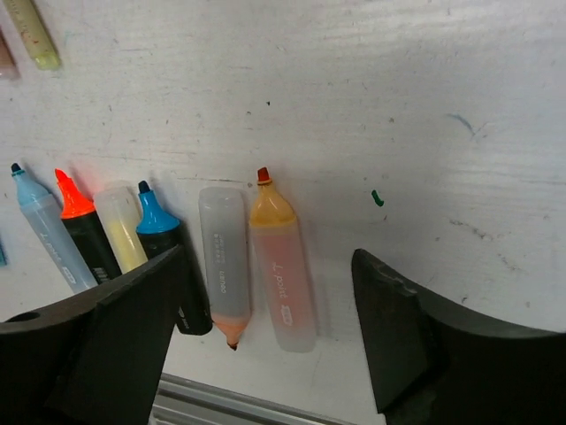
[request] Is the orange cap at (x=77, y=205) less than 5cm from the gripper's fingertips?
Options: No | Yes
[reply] No
